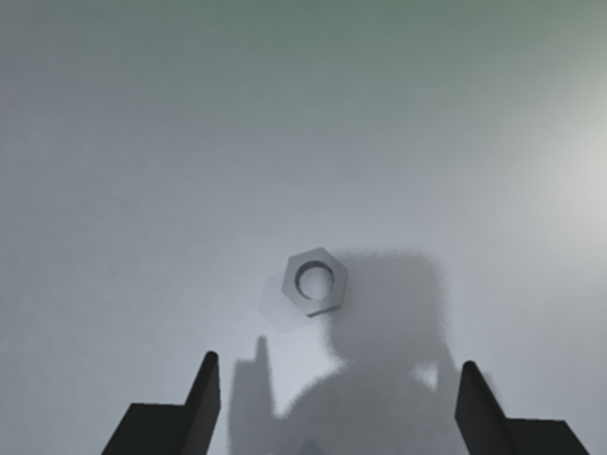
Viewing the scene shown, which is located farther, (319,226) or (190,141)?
(190,141)

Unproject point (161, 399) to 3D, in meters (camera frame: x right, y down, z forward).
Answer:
(-0.061, 0.075, 0.184)

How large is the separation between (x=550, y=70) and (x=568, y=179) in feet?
0.19

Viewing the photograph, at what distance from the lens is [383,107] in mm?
215

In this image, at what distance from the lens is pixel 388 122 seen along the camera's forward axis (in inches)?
8.36

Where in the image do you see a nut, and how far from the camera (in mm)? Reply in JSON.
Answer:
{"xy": [314, 262], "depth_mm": 185}

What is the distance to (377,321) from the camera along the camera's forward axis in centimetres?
18.4

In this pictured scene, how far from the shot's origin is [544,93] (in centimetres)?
20.8

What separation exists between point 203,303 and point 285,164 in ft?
0.26

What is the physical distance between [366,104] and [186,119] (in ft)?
0.31

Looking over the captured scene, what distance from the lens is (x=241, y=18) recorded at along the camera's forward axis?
9.54 inches

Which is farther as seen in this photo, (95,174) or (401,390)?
(95,174)

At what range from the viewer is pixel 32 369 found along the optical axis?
0.638 feet

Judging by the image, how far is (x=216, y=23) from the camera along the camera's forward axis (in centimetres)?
24.3

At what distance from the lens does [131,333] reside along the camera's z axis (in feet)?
0.64

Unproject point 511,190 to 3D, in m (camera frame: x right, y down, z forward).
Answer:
(0.095, -0.017, 0.195)

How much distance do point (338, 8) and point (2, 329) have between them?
237 mm

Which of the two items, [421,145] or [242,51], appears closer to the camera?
[421,145]
